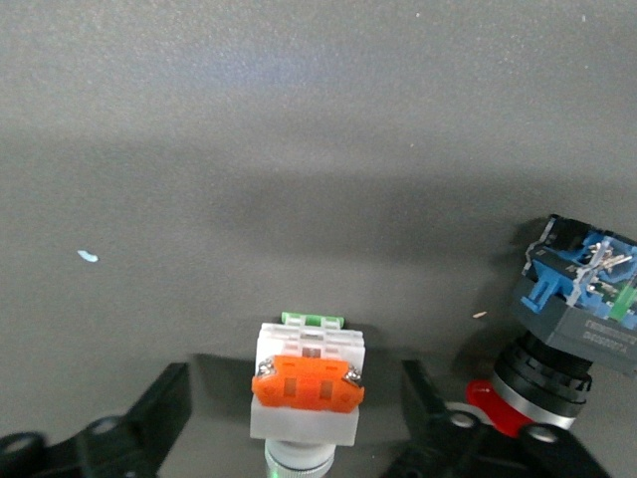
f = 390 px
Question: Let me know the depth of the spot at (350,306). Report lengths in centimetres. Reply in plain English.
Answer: The range from the camera to the spot at (350,306) is 14.8 centimetres.

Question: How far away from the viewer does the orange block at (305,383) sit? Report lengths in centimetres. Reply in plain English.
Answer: Relative to the camera, the orange block at (305,383) sits at a depth of 12.4 centimetres.

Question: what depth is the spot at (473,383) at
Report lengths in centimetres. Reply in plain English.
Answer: The spot at (473,383) has a depth from the camera of 14.7 centimetres.

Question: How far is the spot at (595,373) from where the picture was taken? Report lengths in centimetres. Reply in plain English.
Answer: Measured from the camera, the spot at (595,373) is 15.6 centimetres away.

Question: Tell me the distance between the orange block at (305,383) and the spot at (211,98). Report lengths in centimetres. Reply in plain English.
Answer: Measured in 3D, the distance from the orange block at (305,383) to the spot at (211,98) is 9.7 centimetres.

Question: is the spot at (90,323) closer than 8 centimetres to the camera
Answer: no

